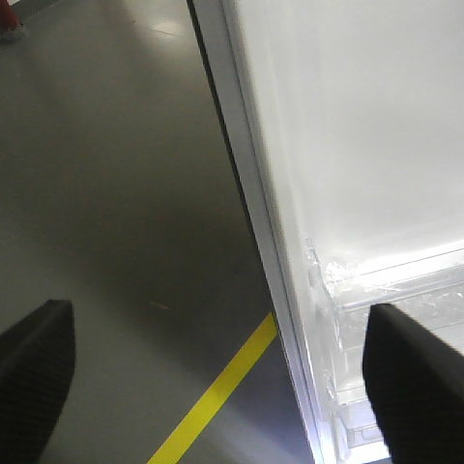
Q: Does the fridge at (377,116) lie left or right of the jaws?
A: Right.
Q: In the approach direction, what's the distance between the fingertips and the fridge at (377,116)? Round it.
A: Approximately 13 inches.
